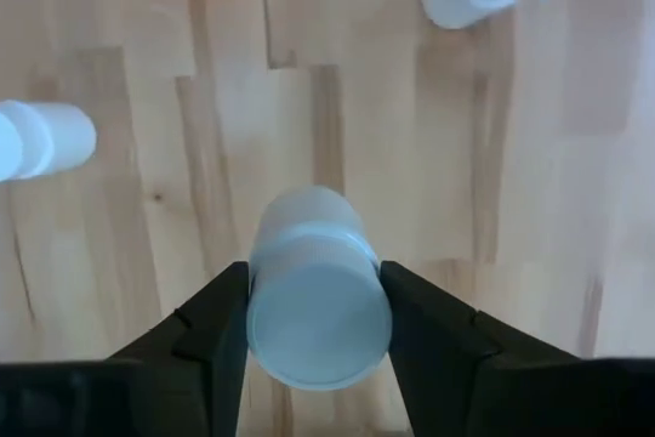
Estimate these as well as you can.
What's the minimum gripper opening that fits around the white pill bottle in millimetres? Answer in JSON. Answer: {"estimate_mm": 31}
